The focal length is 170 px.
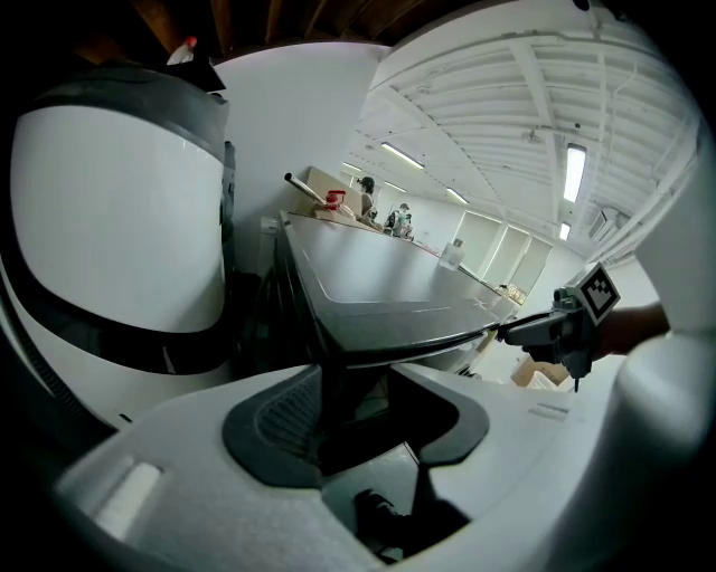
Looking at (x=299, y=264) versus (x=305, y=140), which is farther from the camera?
(x=305, y=140)

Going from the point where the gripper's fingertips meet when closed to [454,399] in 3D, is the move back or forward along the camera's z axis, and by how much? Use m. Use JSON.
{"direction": "back", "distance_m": 0.057}

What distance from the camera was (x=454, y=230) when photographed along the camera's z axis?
5.486 metres

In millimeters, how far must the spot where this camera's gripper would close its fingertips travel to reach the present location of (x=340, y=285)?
88

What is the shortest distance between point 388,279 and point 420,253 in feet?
1.316

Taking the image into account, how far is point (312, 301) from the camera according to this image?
137 millimetres

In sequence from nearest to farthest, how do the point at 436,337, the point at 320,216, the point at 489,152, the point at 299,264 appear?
1. the point at 436,337
2. the point at 299,264
3. the point at 320,216
4. the point at 489,152

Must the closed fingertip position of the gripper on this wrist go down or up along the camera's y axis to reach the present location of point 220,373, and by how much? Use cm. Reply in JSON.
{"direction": "down", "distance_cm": 14.0}

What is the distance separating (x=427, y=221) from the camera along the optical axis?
19.385ft

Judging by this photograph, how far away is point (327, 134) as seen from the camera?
113.0 centimetres

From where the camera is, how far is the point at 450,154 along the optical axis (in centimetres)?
279.8

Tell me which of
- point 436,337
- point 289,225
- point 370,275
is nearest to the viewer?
point 436,337

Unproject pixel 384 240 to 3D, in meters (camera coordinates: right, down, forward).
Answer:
(0.089, -0.145, 0.556)

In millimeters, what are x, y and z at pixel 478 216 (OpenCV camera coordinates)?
(4356, -2446, 5132)

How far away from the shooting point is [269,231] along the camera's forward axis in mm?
905

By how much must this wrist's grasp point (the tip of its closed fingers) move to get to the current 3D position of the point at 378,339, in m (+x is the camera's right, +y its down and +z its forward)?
(0.007, -0.012, 0.010)

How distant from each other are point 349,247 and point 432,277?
0.580 feet

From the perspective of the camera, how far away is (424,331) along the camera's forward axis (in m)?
0.140

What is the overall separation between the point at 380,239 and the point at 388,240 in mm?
53

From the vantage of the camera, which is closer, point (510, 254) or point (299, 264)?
point (299, 264)

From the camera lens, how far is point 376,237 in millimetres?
558

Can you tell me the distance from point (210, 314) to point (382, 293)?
0.304 meters

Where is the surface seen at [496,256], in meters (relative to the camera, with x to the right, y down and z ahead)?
(4.809, -0.944, 4.889)

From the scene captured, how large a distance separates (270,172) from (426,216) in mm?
6058

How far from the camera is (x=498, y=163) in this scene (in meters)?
2.198

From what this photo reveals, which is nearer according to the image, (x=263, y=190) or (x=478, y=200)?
(x=263, y=190)

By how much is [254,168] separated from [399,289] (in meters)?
1.464
